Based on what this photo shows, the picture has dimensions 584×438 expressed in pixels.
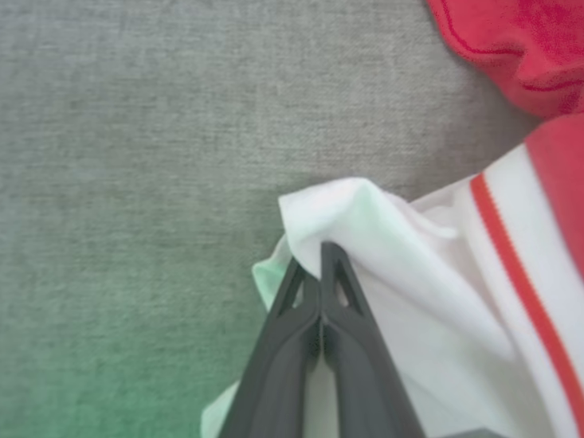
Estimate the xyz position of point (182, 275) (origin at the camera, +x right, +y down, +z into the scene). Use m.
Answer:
(-0.026, 0.013, 0.096)

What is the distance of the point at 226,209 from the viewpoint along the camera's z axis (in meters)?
0.098

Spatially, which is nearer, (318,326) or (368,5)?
(318,326)

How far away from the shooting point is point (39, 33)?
0.102 m

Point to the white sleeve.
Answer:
(407, 271)

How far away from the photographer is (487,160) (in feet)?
0.334

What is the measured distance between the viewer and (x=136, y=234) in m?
0.097

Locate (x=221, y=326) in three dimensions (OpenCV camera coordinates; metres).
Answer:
(-0.016, 0.025, 0.096)

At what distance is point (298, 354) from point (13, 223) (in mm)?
76

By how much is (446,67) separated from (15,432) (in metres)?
0.141

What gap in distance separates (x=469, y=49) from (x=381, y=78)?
0.027m

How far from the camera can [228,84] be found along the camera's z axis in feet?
0.334

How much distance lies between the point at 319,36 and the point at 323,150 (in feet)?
0.109

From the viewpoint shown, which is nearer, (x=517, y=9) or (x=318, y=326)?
(x=318, y=326)

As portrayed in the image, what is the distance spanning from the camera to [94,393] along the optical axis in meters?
0.094

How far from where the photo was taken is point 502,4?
0.107m

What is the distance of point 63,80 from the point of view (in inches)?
3.96
